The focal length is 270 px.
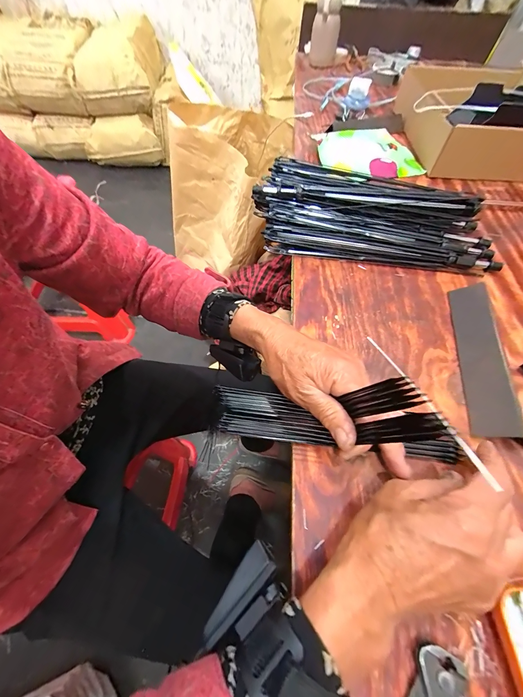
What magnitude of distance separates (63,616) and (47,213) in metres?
0.478

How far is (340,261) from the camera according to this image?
0.397 m

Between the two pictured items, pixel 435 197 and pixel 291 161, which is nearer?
pixel 435 197

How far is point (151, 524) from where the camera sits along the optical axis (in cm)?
44.4

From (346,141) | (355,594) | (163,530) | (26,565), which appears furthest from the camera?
(346,141)

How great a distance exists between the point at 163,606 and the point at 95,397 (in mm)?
299

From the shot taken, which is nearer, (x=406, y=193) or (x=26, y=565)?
(x=26, y=565)

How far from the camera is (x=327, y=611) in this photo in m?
0.160

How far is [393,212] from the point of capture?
0.407 meters

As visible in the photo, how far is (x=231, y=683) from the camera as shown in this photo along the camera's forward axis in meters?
0.151

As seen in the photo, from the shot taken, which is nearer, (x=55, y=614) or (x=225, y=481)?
(x=55, y=614)

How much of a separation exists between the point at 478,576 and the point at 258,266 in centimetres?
73.7

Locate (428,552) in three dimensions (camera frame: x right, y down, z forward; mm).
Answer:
(102, 125, 167)

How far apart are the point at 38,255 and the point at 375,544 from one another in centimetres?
34.9

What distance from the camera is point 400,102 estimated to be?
769 millimetres

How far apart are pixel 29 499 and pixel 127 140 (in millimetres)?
2657

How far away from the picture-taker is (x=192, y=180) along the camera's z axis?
0.773m

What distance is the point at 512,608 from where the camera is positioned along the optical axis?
7.88 inches

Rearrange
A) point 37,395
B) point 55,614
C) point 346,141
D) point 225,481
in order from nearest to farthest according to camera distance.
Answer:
point 37,395 → point 55,614 → point 346,141 → point 225,481

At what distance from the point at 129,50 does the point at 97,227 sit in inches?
97.92

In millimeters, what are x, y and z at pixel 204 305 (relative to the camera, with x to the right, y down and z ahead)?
(-64, -48, 306)

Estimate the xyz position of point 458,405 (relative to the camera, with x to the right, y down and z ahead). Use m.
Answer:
(0.205, 0.059, 0.285)

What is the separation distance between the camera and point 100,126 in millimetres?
2097
